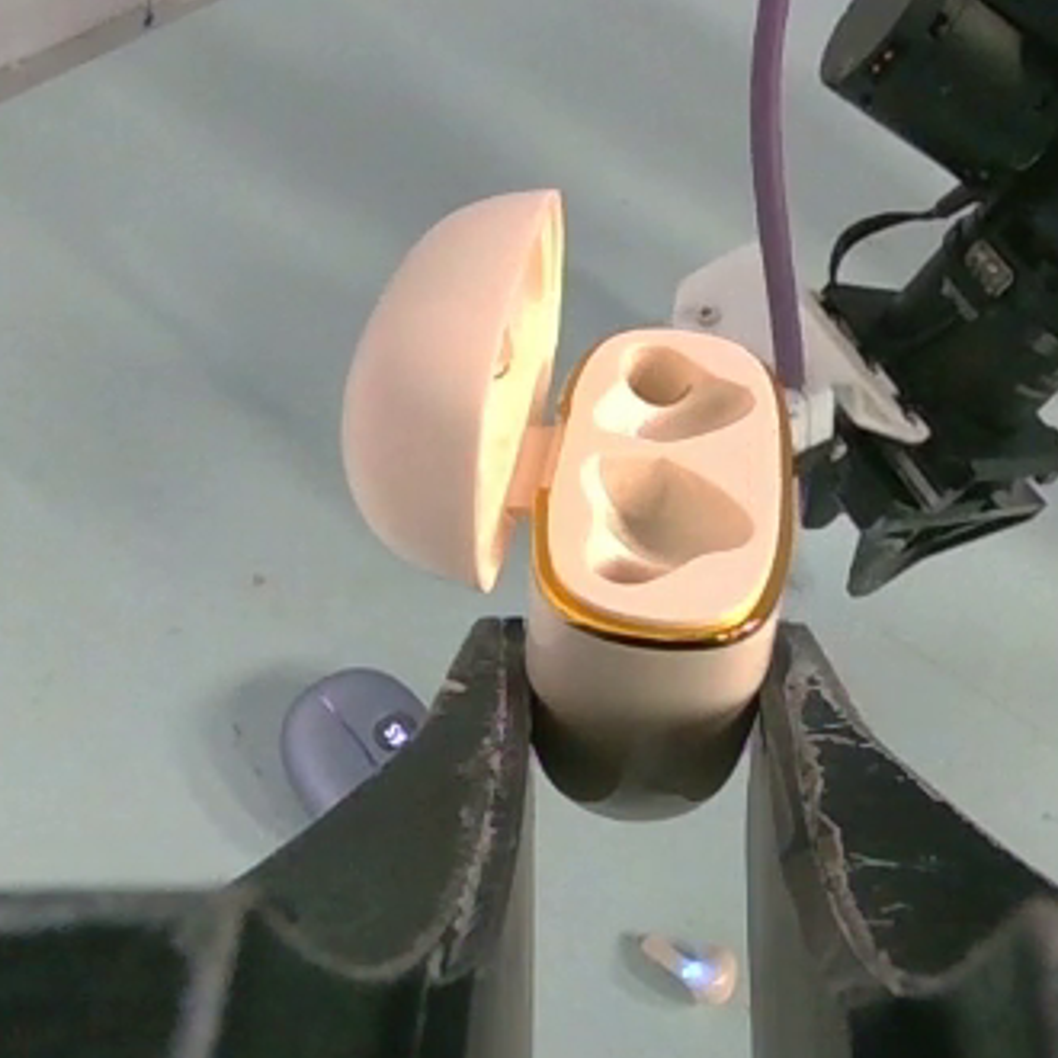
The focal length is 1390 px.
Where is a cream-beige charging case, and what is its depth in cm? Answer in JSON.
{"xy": [646, 479], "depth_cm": 12.0}
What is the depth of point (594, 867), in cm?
8.5
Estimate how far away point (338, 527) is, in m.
0.501
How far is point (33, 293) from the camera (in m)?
0.530
